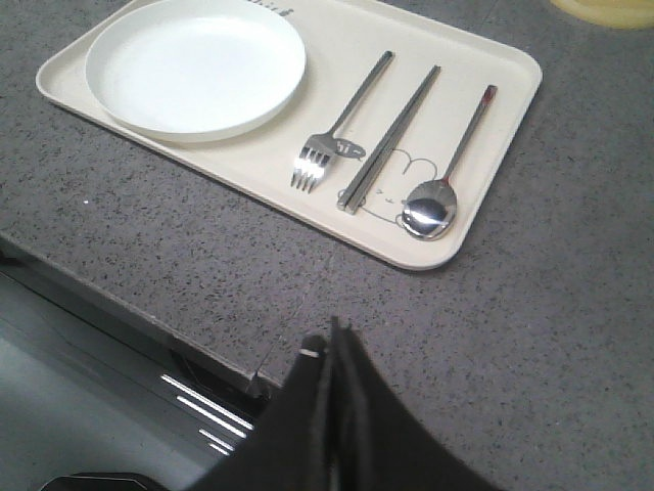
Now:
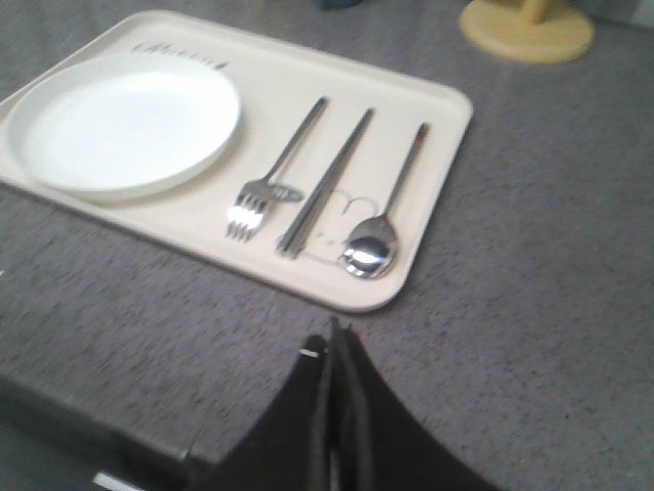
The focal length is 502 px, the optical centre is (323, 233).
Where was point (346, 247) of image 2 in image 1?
[405, 206]
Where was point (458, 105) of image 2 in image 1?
[527, 69]
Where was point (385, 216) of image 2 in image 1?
[445, 179]
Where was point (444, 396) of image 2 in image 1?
[489, 356]
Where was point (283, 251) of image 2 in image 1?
[344, 205]
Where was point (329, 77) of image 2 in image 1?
[399, 29]
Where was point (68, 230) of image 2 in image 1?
[145, 167]
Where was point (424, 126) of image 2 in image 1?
[491, 89]
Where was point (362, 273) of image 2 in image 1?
[419, 234]
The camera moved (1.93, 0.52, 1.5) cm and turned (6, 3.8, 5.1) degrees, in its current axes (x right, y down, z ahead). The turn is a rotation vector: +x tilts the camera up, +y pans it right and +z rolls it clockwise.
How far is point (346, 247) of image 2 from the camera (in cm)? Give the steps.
Match in image 1: (405, 206)
Lens distortion: small
With the camera's turn undone = (405, 206) rotated by (-6, -3.8, -5.1) degrees = (371, 253)
Parallax in x = 371 - 346 = 25 px
Pixels from centre = 371 - 323 = 48 px
Depth = (focal length * move right - pixels from centre * move ahead) / parallax = (502 * 1.93 - 48 * 1.5) / 25 = (968.86 - 72) / 25 = 896.86 / 25 = 35.9 cm
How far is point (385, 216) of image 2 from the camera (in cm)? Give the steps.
Match in image 1: (445, 179)
Lens distortion: small
With the camera's turn undone = (445, 179) rotated by (-6, -3.8, -5.1) degrees = (407, 223)
Parallax in x = 407 - 385 = 22 px
Pixels from centre = 407 - 323 = 84 px
Depth = (focal length * move right - pixels from centre * move ahead) / parallax = (502 * 1.93 - 84 * 1.5) / 22 = (968.86 - 126) / 22 = 842.86 / 22 = 38.3 cm
